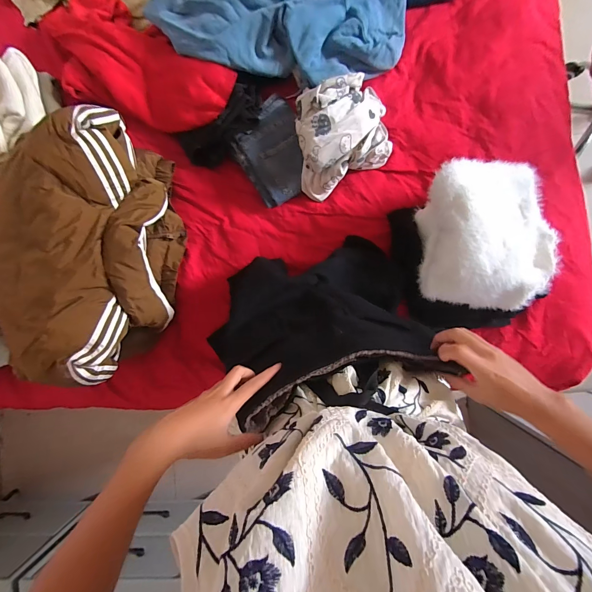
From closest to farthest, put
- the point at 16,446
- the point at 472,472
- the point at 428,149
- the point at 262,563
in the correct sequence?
the point at 262,563 → the point at 472,472 → the point at 428,149 → the point at 16,446

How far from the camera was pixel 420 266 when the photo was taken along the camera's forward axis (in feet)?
2.149

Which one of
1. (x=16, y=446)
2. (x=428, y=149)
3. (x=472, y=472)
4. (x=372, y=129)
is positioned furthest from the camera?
(x=16, y=446)

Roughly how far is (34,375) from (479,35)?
1165mm

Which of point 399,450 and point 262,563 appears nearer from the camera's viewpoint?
point 262,563

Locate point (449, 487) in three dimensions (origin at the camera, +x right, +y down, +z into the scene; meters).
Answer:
(0.094, 0.117, 0.190)

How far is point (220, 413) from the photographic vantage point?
333 millimetres

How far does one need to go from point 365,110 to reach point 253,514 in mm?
709

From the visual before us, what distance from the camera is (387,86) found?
0.746 meters

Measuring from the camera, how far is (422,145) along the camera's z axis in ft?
2.379

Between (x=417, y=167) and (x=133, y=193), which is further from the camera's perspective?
(x=417, y=167)

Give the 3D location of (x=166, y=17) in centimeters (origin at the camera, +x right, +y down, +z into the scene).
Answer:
(-28.5, -61.2, 68.4)

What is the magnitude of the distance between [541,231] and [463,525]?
625mm

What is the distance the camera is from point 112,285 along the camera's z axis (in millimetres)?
581

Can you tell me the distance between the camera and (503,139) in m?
0.718

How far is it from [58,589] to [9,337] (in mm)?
493

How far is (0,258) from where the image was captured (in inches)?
22.09

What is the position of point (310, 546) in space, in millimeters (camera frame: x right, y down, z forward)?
(8, 138, 171)

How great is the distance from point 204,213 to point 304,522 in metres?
0.700

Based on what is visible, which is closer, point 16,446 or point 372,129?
point 372,129

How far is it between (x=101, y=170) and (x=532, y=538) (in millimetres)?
718

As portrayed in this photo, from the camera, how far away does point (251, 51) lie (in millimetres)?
689

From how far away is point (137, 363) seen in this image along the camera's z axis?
76.4 centimetres
